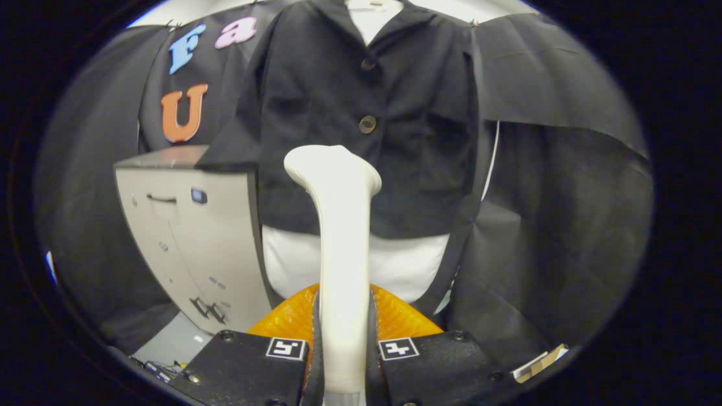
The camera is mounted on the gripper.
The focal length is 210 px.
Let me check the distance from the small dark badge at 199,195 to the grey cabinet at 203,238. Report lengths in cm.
11.9

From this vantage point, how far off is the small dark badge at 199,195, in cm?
30.4

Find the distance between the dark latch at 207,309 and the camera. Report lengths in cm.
47.1

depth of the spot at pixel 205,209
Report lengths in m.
0.318

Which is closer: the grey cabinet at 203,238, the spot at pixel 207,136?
grey cabinet at 203,238

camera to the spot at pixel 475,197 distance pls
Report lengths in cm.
84.1

